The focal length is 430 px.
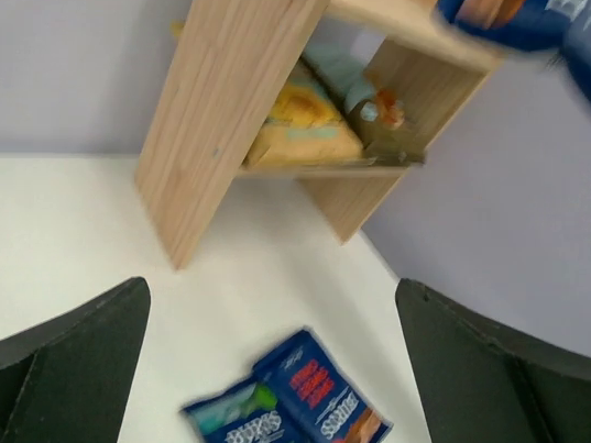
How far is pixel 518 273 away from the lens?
811mm

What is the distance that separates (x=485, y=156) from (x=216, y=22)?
1.872ft

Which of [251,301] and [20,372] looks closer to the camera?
[20,372]

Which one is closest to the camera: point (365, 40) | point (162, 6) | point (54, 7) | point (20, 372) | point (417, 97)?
point (20, 372)

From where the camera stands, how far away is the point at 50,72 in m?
0.59

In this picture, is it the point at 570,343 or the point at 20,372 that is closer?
the point at 20,372

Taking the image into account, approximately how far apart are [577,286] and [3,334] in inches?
33.90

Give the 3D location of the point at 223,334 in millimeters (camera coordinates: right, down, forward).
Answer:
(-102, 162, 606)

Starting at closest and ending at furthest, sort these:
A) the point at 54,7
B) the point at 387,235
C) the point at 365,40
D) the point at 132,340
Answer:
the point at 132,340, the point at 54,7, the point at 365,40, the point at 387,235

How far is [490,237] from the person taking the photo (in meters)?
0.84

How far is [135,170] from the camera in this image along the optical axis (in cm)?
71.7

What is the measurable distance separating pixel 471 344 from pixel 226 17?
0.49 meters

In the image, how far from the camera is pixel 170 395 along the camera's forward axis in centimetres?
50.8

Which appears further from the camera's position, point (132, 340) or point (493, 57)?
point (493, 57)

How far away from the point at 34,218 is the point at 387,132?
534mm

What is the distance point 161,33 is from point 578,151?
69.6 cm

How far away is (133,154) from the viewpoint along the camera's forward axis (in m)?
0.78

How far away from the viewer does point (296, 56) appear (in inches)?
17.11

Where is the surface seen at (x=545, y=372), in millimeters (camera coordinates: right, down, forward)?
(42, 25, 71)

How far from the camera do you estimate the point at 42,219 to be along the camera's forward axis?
1.929ft

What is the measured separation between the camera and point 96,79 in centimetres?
63.5

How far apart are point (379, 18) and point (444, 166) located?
0.50 m

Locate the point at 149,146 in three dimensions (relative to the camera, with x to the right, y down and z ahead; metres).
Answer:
(-0.231, -0.118, 0.672)
